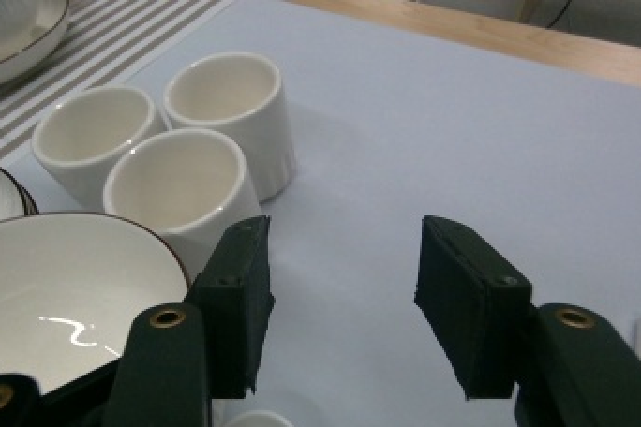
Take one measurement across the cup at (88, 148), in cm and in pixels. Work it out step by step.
Actual size ≈ 6.3 cm
Edge pixels: (57, 180), (143, 94)
Size in pixels = √((143 − 57)² + (180 − 94)²) = 122 px
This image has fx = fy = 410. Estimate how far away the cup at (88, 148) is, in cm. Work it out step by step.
Depth = focal length × actual size / size in pixels = 410 × 6.3 / 122 = 21.2 cm
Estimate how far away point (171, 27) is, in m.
0.396
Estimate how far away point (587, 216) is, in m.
0.226
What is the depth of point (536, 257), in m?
0.214
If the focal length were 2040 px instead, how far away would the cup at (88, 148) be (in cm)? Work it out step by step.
Depth = focal length × actual size / size in pixels = 2040 × 6.3 / 122 = 105.3 cm
